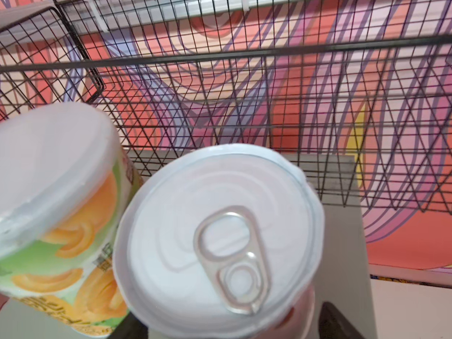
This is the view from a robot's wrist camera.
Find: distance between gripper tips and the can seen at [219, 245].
The can seen at [219, 245] is 3.2 cm away.
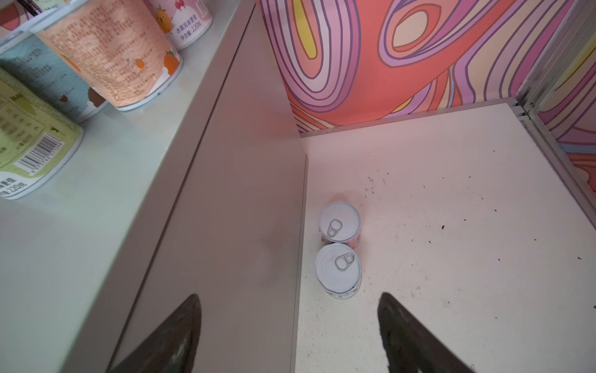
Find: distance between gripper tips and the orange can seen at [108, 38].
The orange can seen at [108, 38] is 19.7 cm away.
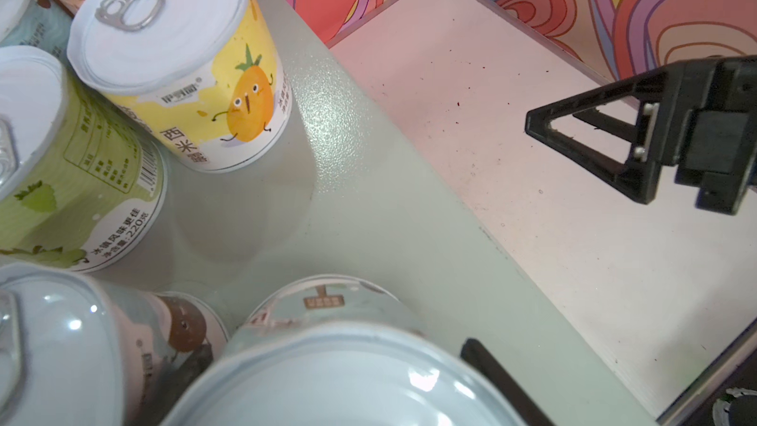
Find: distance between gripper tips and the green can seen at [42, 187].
The green can seen at [42, 187] is 11.4 cm away.
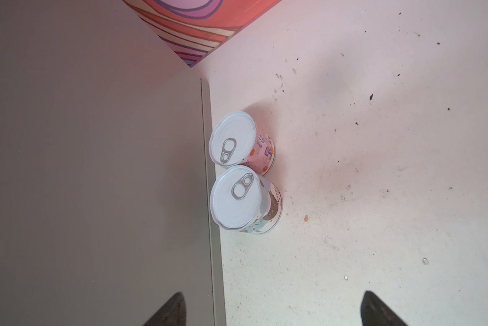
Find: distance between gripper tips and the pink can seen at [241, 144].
The pink can seen at [241, 144] is 20.4 cm away.
